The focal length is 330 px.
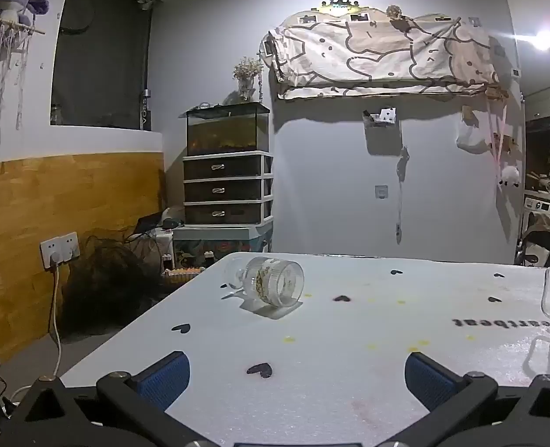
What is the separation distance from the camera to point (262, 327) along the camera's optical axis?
0.445m

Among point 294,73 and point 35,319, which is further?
point 294,73

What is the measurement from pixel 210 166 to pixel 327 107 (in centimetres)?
54.4

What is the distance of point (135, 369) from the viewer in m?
0.338

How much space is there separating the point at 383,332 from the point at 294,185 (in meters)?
1.063

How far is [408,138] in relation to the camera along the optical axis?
1.266 meters

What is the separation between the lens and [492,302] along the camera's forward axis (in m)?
0.482

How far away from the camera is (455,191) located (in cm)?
124.4

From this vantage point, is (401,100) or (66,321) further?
(401,100)

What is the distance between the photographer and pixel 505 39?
3.445 feet

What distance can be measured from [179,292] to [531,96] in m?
3.658

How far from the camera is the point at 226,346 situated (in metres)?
0.394

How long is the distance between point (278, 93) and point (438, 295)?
43.46 inches

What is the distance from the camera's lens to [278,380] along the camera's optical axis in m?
0.320

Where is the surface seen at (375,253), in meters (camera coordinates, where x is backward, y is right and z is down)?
(-1.371, 0.436, 0.125)

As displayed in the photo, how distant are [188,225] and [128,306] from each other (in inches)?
18.25

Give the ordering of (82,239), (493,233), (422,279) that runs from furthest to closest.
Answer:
(493,233), (82,239), (422,279)

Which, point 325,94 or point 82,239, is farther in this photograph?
point 325,94

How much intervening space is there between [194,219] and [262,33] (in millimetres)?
915

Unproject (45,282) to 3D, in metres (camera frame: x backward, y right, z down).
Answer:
(-0.848, -0.740, 0.150)

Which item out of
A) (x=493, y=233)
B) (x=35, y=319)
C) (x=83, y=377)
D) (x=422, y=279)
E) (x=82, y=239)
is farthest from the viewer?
(x=493, y=233)

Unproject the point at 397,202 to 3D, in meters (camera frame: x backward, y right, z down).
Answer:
(-1.322, 0.513, -0.100)

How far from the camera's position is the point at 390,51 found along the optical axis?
3.924ft
